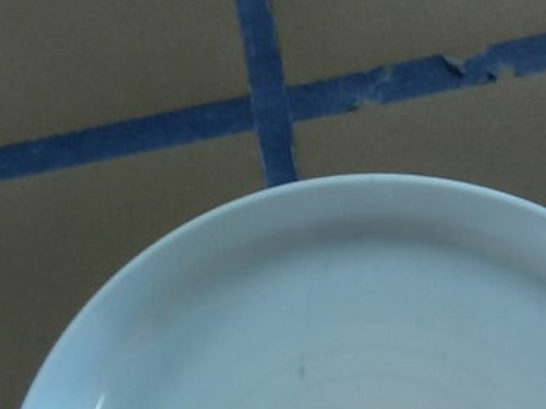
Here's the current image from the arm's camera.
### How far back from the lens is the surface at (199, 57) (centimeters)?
19.3 cm.

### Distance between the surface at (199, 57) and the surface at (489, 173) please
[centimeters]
8.4 cm.

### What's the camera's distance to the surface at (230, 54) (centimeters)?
19.1 cm.

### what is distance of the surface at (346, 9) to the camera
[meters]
0.185 m.

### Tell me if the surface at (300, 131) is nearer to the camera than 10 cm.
No.

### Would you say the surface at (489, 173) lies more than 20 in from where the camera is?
No.

